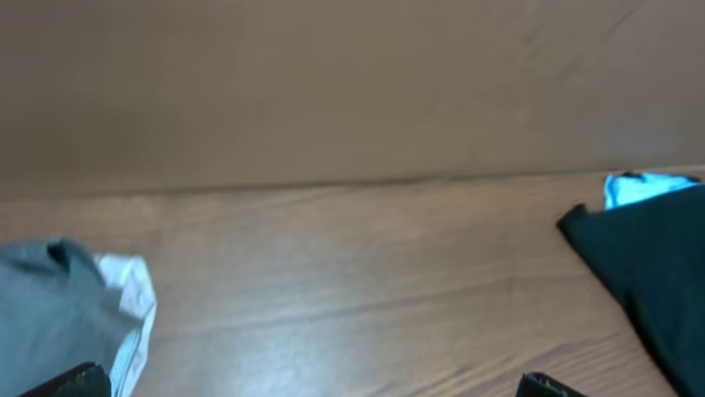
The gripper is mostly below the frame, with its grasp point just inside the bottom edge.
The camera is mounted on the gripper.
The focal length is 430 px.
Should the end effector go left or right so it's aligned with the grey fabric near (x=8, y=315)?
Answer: left
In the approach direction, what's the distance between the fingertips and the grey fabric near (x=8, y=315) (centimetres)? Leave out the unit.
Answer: 19.0
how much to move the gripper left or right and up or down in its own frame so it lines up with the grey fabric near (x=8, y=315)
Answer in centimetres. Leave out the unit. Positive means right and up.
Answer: [-23.2, -12.2]
